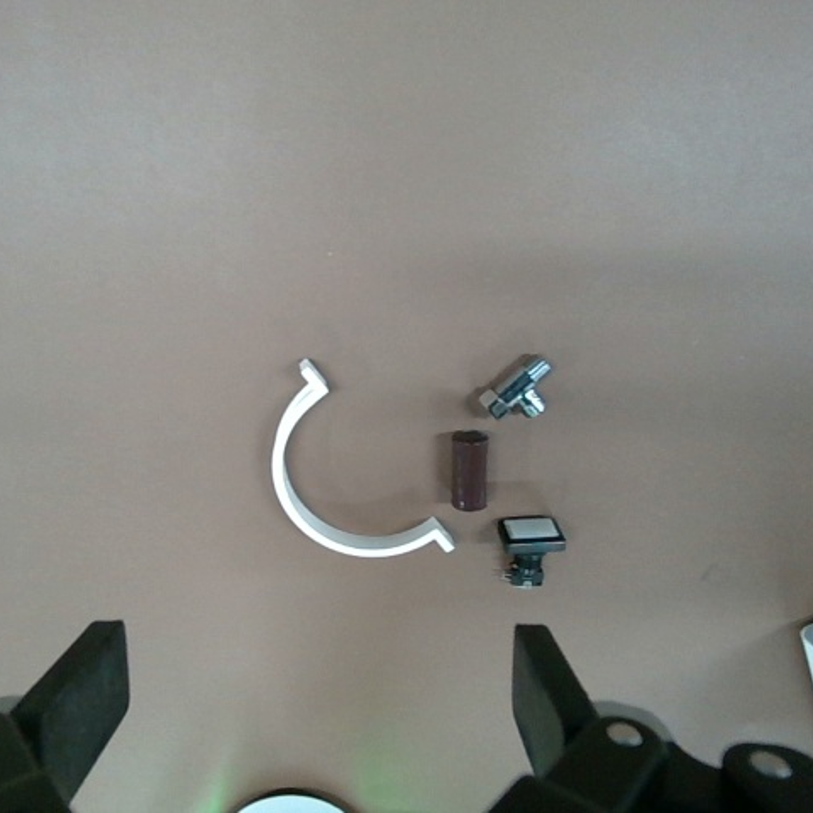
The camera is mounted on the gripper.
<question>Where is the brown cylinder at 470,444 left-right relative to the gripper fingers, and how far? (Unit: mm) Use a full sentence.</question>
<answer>In the left-right direction, the brown cylinder at 470,444 is displaced from the claw by 95 mm right.</answer>
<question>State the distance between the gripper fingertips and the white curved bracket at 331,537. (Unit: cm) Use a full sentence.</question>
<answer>The white curved bracket at 331,537 lies roughly 38.4 cm from the fingertips.</answer>
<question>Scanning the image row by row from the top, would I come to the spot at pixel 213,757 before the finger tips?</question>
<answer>No.</answer>
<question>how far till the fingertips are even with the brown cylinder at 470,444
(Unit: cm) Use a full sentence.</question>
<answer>The gripper's remaining advance to be level with the brown cylinder at 470,444 is 35.4 cm.</answer>
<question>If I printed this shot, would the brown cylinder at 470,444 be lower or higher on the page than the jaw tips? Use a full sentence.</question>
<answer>The brown cylinder at 470,444 is higher in the shot.</answer>
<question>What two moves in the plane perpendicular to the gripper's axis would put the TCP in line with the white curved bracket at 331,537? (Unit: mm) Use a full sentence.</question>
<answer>Aligning the claw with the white curved bracket at 331,537 in the gripper's own frame takes 15 mm left and 74 mm down.</answer>
